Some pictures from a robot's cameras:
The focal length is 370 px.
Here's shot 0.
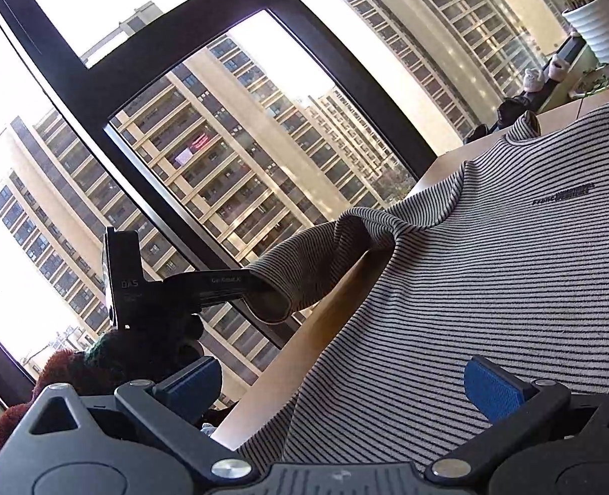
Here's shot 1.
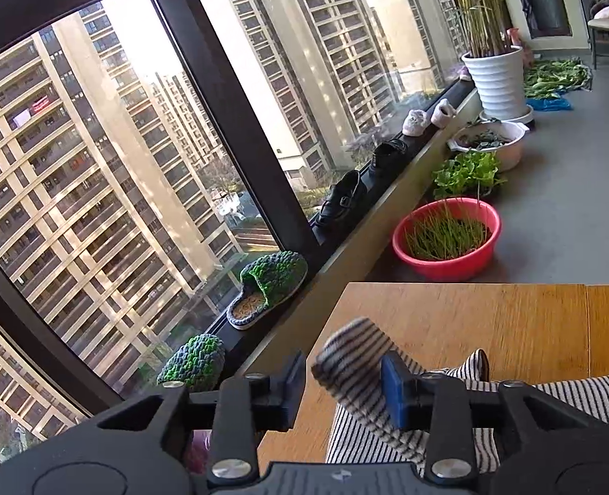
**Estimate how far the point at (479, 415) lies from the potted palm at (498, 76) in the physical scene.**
Close to 74.1 inches.

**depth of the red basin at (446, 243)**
It's 43.2 inches away.

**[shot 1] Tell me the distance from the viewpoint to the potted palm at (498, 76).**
Approximately 58.8 inches.

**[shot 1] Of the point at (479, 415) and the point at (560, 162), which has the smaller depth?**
It looks like the point at (479, 415) is nearer.

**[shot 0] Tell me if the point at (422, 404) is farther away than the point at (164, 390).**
yes

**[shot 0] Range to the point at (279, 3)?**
Roughly 38.8 inches from the viewpoint.

